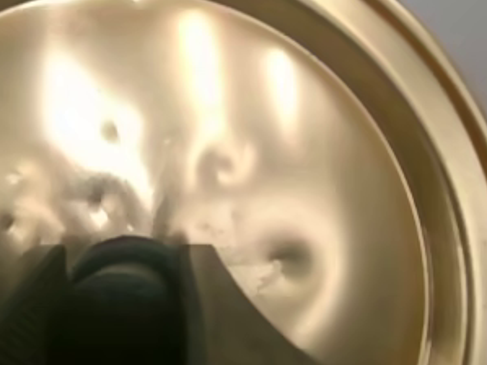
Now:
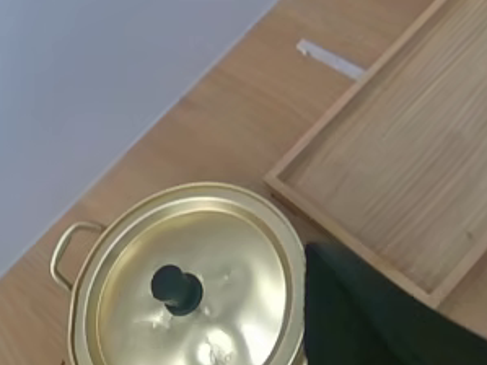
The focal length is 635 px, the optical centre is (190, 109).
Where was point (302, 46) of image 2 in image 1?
out of view
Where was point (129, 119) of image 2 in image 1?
hidden
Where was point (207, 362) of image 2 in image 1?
out of view
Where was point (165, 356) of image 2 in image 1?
out of view
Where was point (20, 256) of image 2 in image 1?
out of view
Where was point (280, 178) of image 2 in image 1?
out of view
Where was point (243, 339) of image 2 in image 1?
out of view
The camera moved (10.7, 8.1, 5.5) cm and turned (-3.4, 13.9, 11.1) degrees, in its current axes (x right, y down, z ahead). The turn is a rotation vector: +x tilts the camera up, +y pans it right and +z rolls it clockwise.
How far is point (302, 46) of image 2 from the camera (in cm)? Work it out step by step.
Match in image 1: out of view, so can't triangulate
Depth by eye ≈ 58.9 cm
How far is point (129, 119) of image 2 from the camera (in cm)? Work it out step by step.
Match in image 1: hidden, so can't triangulate
Depth by eye ≈ 59.0 cm
